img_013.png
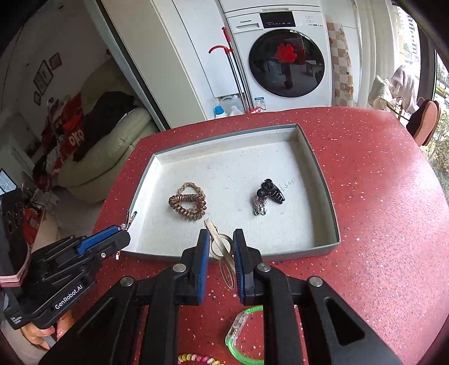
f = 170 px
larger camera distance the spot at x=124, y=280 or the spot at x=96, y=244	The spot at x=96, y=244.
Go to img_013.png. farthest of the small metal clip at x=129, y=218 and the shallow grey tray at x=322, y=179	The small metal clip.
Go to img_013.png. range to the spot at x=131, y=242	244 mm.
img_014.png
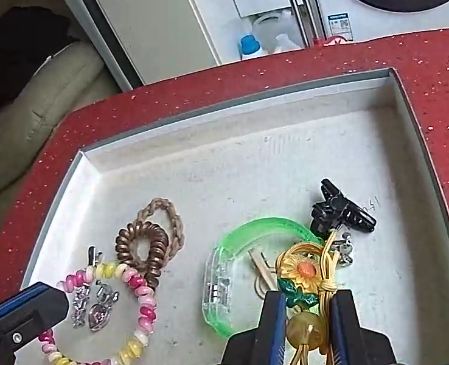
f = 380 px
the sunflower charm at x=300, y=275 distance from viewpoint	133 mm.
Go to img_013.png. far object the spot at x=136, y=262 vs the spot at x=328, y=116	The spot at x=328, y=116.
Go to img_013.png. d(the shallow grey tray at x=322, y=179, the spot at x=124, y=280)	218 mm.
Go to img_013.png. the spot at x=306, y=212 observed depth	201 mm.
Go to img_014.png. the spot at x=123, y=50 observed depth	1035 mm.
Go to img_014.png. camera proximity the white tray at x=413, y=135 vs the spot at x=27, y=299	The spot at x=27, y=299.
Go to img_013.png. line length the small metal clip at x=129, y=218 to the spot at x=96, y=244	117 mm.
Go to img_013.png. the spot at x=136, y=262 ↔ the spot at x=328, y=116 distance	469 mm.
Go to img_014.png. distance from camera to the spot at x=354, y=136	258 mm.
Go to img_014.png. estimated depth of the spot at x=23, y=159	906 mm.
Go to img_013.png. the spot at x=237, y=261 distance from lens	88 mm.
